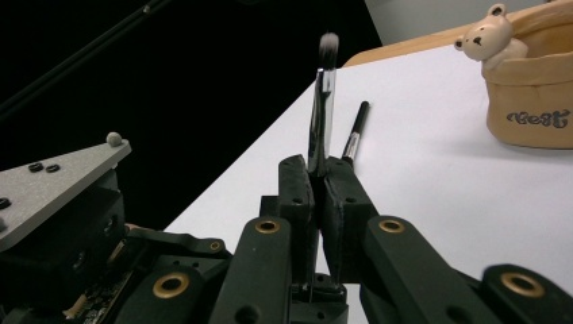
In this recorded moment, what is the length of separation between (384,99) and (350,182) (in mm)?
346

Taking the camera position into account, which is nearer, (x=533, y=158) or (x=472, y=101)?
(x=533, y=158)

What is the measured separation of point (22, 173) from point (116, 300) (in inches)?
2.47

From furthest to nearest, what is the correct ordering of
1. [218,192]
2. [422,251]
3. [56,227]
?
1. [218,192]
2. [56,227]
3. [422,251]

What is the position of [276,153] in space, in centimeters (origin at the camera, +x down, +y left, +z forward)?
(-1.4, 1.5, 47.3)

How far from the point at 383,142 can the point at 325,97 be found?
10.30 inches

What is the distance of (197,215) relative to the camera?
18.45 inches

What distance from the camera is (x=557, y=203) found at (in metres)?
0.18

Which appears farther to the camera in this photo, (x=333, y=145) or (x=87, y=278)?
(x=333, y=145)

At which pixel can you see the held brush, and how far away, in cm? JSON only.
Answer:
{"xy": [320, 115], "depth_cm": 9.0}

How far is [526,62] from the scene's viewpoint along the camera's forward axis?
6.98 inches

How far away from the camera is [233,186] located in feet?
1.55

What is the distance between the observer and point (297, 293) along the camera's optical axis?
118mm

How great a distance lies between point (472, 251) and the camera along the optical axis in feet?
0.62

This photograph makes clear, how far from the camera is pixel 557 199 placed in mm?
184

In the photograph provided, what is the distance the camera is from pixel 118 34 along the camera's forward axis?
0.98 meters

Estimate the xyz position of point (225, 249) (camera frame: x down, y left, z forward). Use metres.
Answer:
(0.044, 0.031, 0.148)

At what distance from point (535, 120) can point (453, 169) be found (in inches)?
2.65

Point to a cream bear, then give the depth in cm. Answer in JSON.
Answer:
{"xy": [485, 37], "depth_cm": 18.4}
